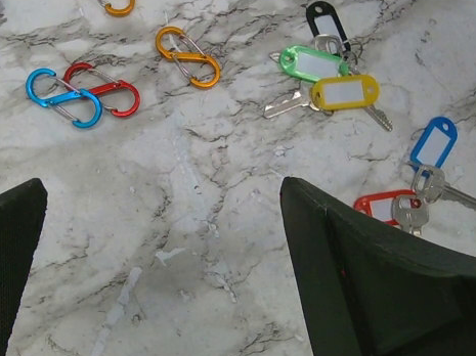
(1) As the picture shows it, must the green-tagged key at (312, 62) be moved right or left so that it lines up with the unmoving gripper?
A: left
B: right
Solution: A: left
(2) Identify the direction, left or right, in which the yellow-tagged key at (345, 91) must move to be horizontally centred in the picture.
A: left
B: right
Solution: A: left
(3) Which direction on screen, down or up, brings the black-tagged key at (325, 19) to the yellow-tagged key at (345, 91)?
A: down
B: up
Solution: A: down
